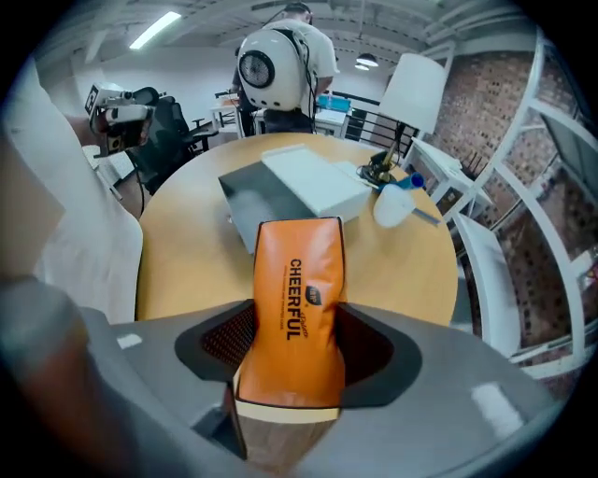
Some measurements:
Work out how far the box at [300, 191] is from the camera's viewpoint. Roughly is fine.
Roughly 24 cm from the viewpoint.
